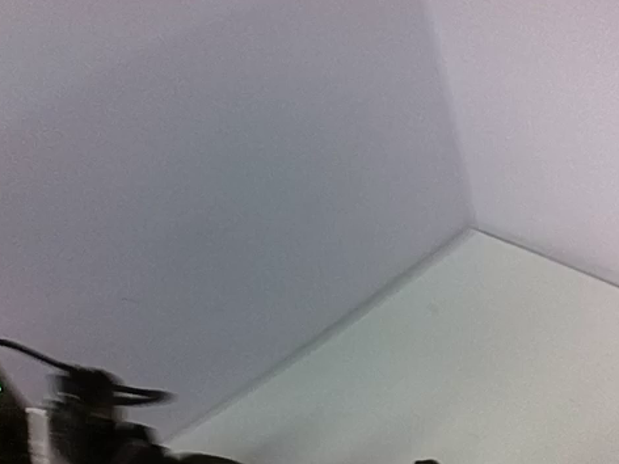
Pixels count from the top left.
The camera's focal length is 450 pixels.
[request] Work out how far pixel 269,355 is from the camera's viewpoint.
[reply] About 0.639 metres
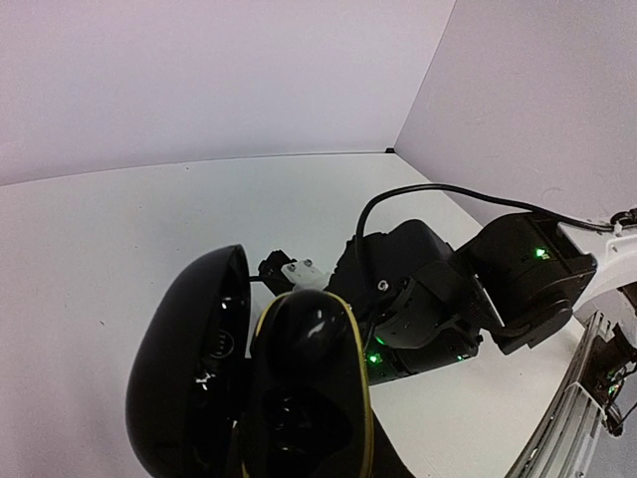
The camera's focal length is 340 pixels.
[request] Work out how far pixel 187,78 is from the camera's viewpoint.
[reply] About 0.527 metres
